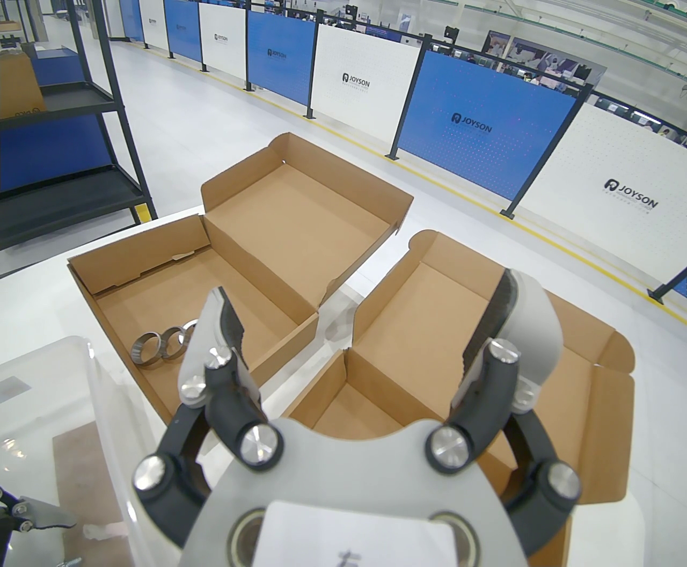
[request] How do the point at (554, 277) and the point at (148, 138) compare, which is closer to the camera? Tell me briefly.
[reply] Pretty sure it's the point at (554, 277).
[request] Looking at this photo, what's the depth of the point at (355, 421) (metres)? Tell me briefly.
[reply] It's roughly 0.35 m from the lens.
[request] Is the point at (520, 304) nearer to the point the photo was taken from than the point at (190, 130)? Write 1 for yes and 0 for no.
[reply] 1
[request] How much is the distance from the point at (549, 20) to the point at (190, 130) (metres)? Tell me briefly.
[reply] Just about 3.92 m.
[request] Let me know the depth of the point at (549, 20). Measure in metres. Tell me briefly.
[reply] Close to 2.43 m.
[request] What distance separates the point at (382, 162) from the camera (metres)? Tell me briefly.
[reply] Looks like 3.11 m.
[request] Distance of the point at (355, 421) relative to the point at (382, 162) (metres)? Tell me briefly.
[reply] Somewhere around 3.16 m.
